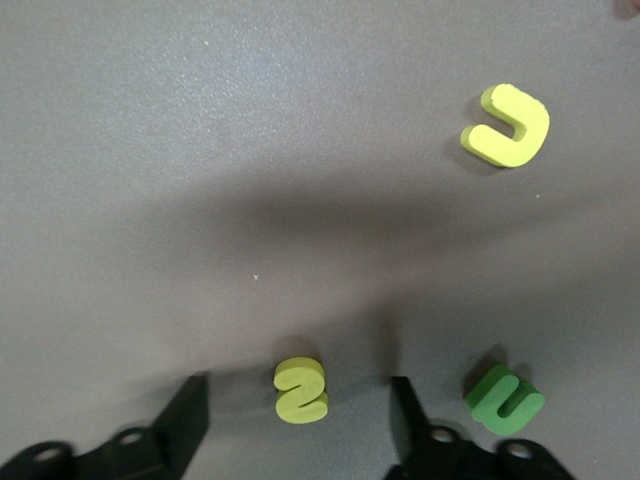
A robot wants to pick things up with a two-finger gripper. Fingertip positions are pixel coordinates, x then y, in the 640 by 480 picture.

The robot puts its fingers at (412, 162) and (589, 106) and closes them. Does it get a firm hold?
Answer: Yes

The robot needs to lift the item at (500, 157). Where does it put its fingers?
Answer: [[445, 97], [556, 160]]

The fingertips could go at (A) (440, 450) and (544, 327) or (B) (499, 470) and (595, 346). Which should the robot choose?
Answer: A

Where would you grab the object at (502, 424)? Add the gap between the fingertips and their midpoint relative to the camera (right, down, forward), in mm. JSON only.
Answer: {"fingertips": [[460, 370], [541, 425]], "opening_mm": 46, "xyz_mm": [73, 63, 157]}

